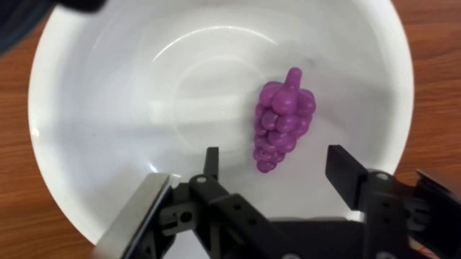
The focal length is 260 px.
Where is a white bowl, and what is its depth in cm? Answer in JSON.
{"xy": [152, 69], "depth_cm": 19.6}
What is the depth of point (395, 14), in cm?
13.2
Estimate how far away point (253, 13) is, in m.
0.169
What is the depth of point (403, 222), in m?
0.086
